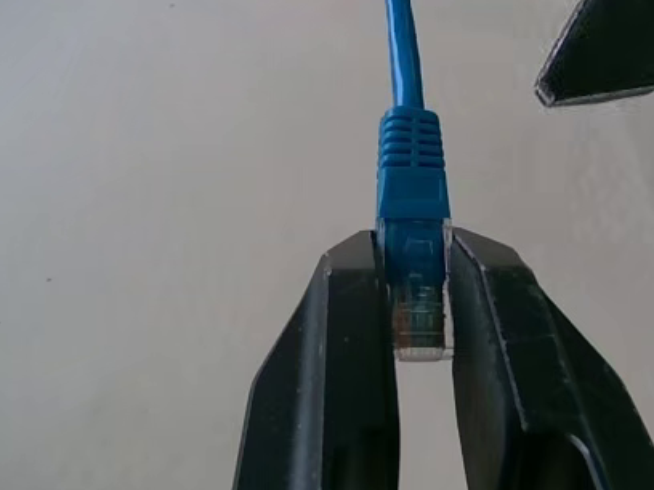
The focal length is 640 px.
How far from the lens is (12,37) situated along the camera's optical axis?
0.933 ft

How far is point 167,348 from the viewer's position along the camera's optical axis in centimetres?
17.5

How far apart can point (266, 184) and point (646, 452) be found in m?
0.167

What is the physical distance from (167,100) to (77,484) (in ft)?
0.490

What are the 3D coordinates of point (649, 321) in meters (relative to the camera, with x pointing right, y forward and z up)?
(0.088, 0.168, -0.021)

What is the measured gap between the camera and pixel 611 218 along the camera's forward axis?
0.193 meters

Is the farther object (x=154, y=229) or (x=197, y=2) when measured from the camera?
(x=197, y=2)

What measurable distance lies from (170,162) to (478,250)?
0.159 metres

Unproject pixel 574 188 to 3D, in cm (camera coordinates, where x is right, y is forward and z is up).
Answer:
(8.1, 20.3, 1.9)

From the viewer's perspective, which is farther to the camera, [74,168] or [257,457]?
[74,168]

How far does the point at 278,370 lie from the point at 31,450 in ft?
0.380

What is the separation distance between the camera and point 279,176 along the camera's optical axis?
216mm

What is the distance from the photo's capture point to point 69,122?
0.794ft

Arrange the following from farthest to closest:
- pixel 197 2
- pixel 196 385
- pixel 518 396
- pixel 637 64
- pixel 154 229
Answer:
pixel 197 2 > pixel 154 229 > pixel 196 385 > pixel 637 64 > pixel 518 396

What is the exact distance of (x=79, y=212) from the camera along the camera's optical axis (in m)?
0.211

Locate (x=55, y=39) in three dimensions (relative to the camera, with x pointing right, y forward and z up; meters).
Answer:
(-0.121, 0.282, 0.092)

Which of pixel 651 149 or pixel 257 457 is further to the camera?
pixel 651 149

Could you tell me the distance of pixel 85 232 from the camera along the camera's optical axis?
20.5 centimetres

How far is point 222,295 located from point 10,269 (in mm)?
67

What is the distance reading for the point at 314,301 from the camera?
0.259 ft

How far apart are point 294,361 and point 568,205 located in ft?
0.504

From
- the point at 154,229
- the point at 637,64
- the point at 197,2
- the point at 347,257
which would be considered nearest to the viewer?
the point at 347,257

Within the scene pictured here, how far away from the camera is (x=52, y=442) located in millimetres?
158
